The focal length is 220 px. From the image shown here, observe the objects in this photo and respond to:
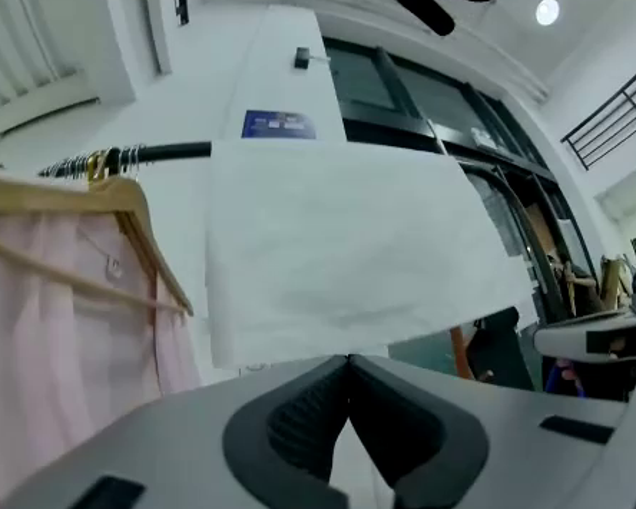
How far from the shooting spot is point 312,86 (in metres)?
0.989

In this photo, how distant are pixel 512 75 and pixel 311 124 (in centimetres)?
455.1

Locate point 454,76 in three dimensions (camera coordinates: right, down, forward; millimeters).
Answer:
(2098, -2861, 2434)

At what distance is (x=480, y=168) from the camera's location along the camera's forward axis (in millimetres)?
366

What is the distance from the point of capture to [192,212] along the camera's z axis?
2.101ft

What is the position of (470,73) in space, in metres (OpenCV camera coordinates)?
(2.360, -2.930, 2.329)

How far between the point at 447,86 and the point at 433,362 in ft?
12.727

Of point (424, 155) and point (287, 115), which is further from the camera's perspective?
point (287, 115)

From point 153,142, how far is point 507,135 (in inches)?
147.43

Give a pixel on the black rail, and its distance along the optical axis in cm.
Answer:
(164, 152), 27.1 cm

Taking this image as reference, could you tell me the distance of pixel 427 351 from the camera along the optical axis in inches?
39.42

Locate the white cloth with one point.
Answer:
(335, 247)

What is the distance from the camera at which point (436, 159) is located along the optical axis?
0.329 metres

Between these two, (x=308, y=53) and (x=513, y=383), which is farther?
(x=308, y=53)

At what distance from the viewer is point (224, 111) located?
0.820 meters

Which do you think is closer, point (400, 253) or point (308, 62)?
point (400, 253)

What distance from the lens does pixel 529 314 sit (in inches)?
46.27

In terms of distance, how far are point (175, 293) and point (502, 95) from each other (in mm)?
5109

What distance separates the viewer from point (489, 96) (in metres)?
2.641
